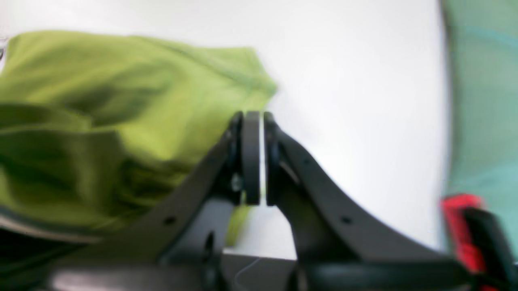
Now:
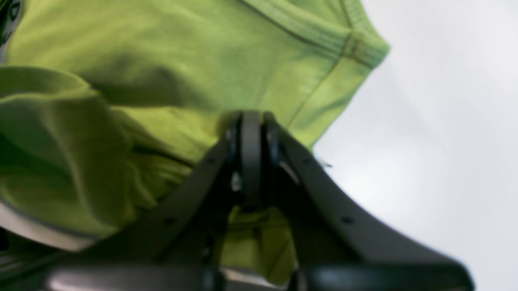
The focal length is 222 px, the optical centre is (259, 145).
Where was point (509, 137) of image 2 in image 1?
[384, 142]
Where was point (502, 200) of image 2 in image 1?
[381, 184]
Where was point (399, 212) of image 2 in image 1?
hidden
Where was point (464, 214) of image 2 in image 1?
[358, 194]
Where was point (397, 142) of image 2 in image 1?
[314, 146]
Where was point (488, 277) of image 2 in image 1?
hidden
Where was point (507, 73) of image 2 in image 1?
[381, 101]
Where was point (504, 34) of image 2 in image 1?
[379, 76]
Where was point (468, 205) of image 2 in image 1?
[361, 188]
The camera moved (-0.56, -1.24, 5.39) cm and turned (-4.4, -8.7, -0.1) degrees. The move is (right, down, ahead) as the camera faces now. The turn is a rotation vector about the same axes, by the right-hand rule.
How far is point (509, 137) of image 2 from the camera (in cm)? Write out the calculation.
Match in image 1: (384, 142)
Lens distortion: too large to triangulate
Estimated depth ≈ 13.2 cm
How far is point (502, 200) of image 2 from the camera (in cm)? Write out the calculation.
Match in image 1: (381, 184)
Lens distortion: small
Corrected for the turn = (381, 184) rotated by (4.4, 8.7, 0.1) degrees = (427, 170)
Disparity in x = 427 − 502 = -75 px
Pixels from centre = 427 − 259 = 168 px
Depth = (focal length × move right − pixels from centre × move ahead) / disparity = (222 × (-0.56) − 168 × 5.39) / (-75) = (-124.32 − 905.52) / (-75) = -1029.84 / (-75) = 13.7 cm
